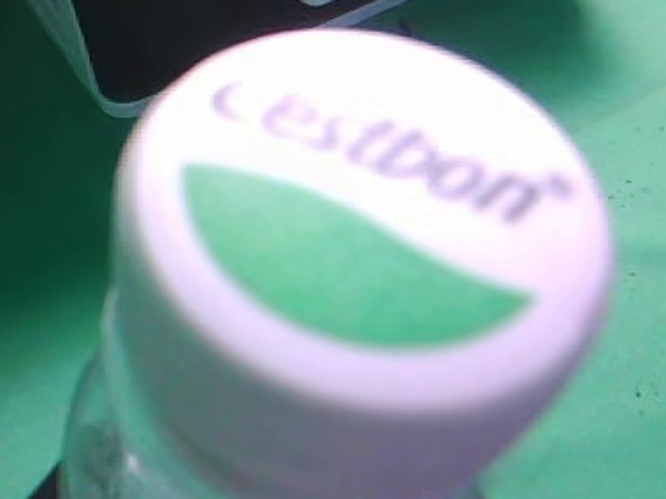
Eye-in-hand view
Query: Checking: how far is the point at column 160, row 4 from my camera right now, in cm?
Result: Close to 47.2 cm.
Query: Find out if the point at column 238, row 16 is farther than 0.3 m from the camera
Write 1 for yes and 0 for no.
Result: 1
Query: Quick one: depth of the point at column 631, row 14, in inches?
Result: The depth is 22.9 in.
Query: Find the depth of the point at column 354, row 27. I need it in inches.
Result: Roughly 22.4 in from the viewpoint.
